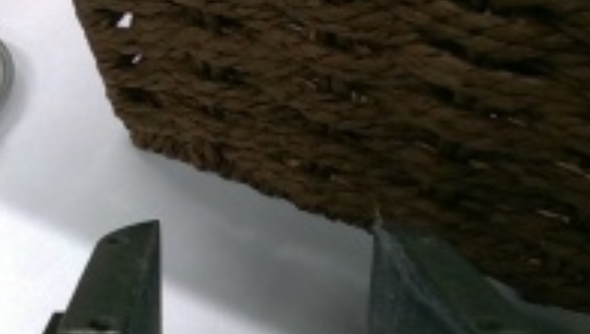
What is the direct line distance between point (272, 236) and point (239, 142) (inches)? Roughly is fine.
Answer:
approx. 1 inch
distance camera the brown wicker basket near (507, 64)
(Unit: inches) Roughly is fine.
Answer:
approx. 4 inches
closer one? point (314, 275) / point (124, 281)
Answer:
point (124, 281)
Point (239, 142) is how far from the camera (inches)? Roughly is fine.
Answer:
approx. 6 inches
What is the depth value of point (302, 64) (inches)? Roughly is fine.
Answer:
approx. 5 inches
Point (272, 236) farther than point (239, 40) by (inches)? Roughly is fine.
Answer:
approx. 1 inch
Distance of point (245, 269) from the lens (inches)? Roughly is fine.
Answer:
approx. 6 inches
